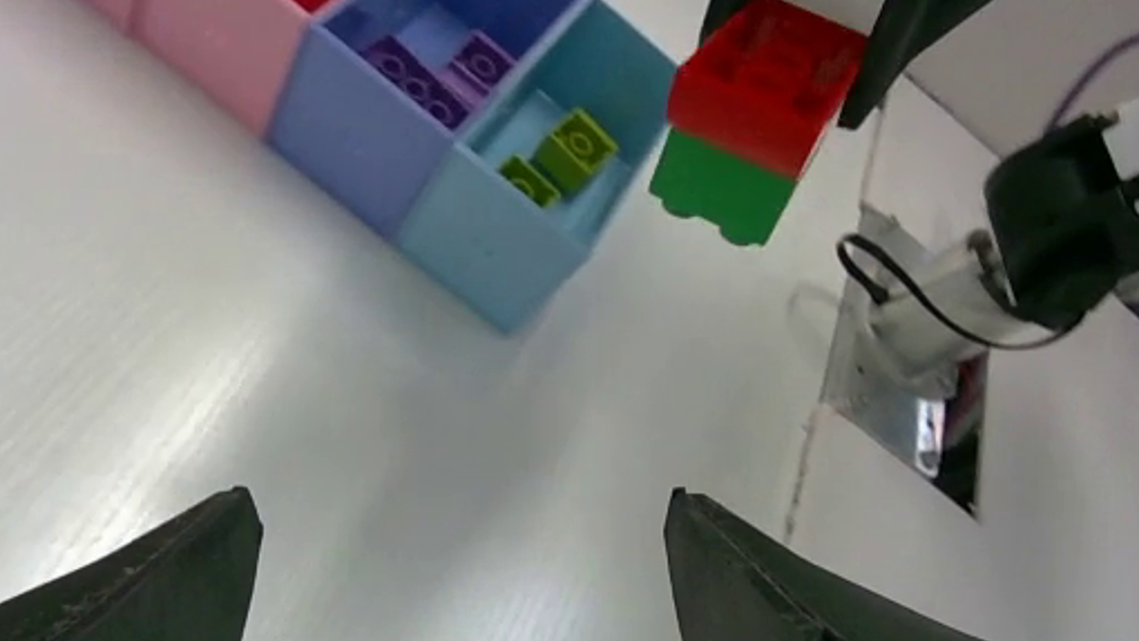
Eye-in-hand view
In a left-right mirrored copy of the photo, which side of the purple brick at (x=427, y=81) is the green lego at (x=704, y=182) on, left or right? left
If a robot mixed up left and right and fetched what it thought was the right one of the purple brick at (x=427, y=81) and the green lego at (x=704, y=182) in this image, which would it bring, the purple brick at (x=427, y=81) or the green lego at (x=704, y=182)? the purple brick
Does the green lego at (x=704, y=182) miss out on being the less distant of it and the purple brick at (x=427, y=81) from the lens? no
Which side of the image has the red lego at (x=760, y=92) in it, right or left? right
